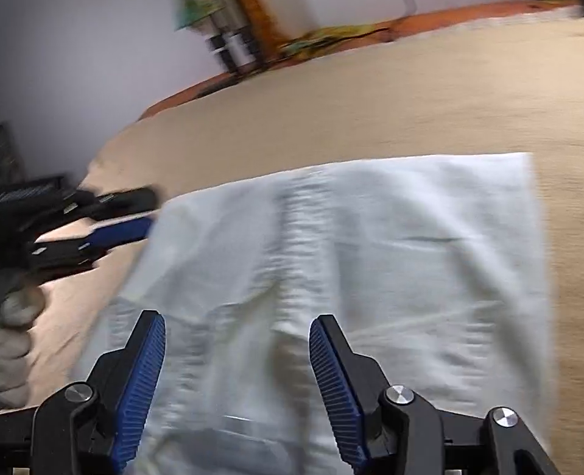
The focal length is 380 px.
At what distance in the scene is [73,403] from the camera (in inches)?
2.48

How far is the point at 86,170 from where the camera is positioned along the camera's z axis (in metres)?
0.92

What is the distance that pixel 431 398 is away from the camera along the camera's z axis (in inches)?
5.98

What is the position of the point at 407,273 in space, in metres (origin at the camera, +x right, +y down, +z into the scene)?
(0.063, 0.019, 0.199)

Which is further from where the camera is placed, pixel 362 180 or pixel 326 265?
pixel 362 180

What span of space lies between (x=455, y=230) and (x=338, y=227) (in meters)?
0.07

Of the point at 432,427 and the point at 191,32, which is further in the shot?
the point at 191,32

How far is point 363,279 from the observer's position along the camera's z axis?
210 mm

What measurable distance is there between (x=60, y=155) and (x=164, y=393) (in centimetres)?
95.1

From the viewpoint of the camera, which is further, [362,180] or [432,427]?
[362,180]

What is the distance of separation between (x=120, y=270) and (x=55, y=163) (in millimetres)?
831

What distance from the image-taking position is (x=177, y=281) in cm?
26.6

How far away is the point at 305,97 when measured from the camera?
1.304 feet

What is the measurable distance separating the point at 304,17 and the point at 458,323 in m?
0.48

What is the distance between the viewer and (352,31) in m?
0.48

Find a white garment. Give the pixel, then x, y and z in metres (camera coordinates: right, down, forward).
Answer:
(352, 281), at (0.034, 0.025, 0.211)

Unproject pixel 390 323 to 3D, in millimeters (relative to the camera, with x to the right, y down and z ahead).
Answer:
(51, 43, 186)

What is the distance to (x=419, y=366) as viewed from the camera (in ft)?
0.54
